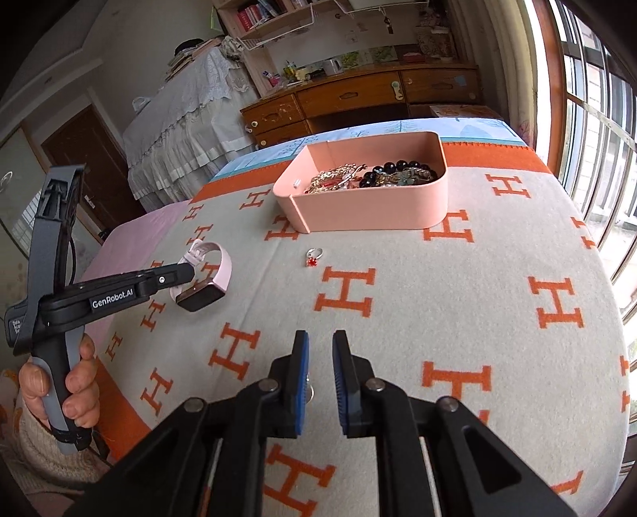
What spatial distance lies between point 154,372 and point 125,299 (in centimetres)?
14.1

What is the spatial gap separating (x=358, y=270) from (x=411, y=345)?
79mm

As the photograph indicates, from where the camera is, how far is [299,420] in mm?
68

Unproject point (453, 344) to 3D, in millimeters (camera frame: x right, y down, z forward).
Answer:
(86, 46, 135)

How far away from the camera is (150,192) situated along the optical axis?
169.9 cm

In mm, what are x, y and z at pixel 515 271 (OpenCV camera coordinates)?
(152, -2, 144)

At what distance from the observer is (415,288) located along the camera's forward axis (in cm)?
17.1

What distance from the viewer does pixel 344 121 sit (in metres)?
1.08

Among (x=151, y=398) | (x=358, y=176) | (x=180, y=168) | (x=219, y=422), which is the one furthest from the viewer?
(x=180, y=168)

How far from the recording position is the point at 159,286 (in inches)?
6.66

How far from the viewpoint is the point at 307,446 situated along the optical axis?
126 millimetres

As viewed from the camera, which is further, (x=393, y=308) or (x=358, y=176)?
(x=358, y=176)

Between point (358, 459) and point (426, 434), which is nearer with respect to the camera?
point (426, 434)

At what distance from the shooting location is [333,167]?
31.9cm

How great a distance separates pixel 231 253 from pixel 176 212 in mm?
794

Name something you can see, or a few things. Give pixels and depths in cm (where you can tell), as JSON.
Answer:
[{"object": "red ring", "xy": [313, 260]}, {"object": "watch", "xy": [208, 283], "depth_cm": 17.9}, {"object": "tray", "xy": [378, 215], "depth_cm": 20.8}]

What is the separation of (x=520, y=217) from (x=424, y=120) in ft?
1.04

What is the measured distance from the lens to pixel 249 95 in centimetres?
115.7
